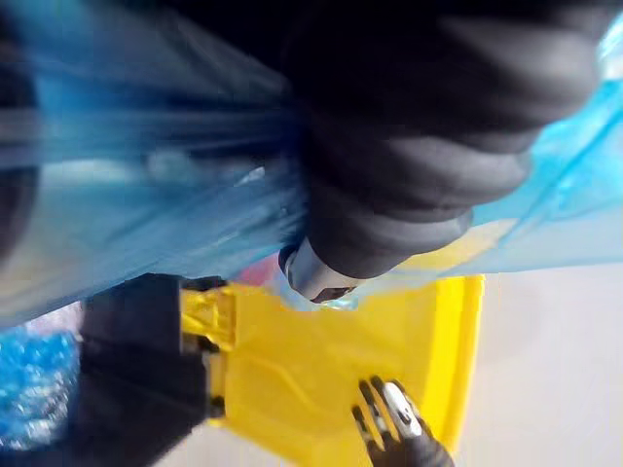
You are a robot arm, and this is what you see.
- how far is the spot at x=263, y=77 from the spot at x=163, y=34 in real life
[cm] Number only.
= 2.3
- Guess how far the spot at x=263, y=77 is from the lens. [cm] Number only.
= 7.6
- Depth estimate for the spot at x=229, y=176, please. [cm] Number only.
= 9.5
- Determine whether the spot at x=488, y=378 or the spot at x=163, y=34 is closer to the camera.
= spot at x=163, y=34
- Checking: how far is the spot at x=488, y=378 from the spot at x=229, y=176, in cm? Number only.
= 34.3
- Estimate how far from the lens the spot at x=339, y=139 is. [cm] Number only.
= 6.8
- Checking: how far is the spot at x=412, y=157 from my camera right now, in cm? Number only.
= 6.3
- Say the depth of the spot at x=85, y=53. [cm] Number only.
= 6.2
